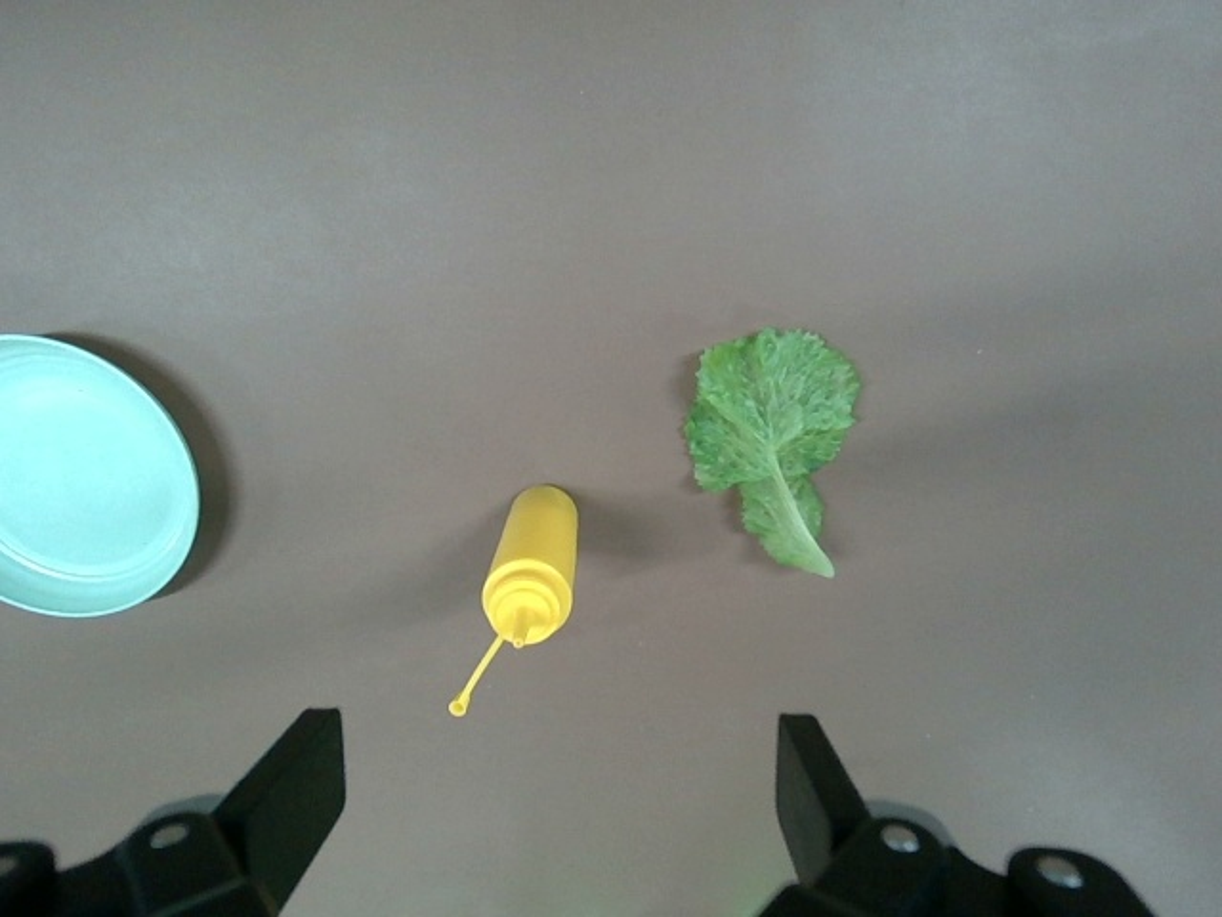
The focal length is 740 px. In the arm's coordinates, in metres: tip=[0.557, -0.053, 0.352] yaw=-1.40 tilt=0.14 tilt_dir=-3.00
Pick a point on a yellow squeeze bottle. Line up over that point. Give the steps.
Yellow squeeze bottle: at (527, 587)
Spot straight below the gripper: (596, 418)
Gap right in the image ≈ -0.034 m
Gap up in the image ≈ -0.059 m
Image right, in the arm's axes = (cos(yaw), sin(yaw)) = (cos(-1.40), sin(-1.40)) = (0.170, -0.985)
Image up, in the arm's axes = (-sin(yaw), cos(yaw)) = (0.985, 0.170)
Move = gap right * image right + gap up * image up = -0.034 * (0.170, -0.985) + (-0.059) * (0.985, 0.170) = (-0.064, 0.023) m
New position = tip + move = (0.557, -0.053) + (-0.064, 0.023) = (0.493, -0.030) m
Length of the move = sqrt((-0.064)^2 + 0.023^2) = 0.068 m
Lined up before moving (within 0.02 m)? 0.068 >= 0.02, so no
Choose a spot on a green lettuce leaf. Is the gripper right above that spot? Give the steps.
Green lettuce leaf: at (770, 419)
Spot straight below the gripper: (596, 418)
Gap right in the image ≈ 0.114 m
Gap up in the image ≈ 0.003 m
Image right, in the arm's axes = (cos(yaw), sin(yaw)) = (cos(-1.40), sin(-1.40)) = (0.170, -0.985)
Image up, in the arm's axes = (-sin(yaw), cos(yaw)) = (0.985, 0.170)
Move = gap right * image right + gap up * image up = 0.114 * (0.170, -0.985) + 0.003 * (0.985, 0.170) = (0.022, -0.112) m
New position = tip + move = (0.557, -0.053) + (0.022, -0.112) = (0.579, -0.165) m
Length of the move = sqrt(0.022^2 + (-0.112)^2) = 0.114 m
Lined up (within 0.02 m)? 0.114 >= 0.02, so no
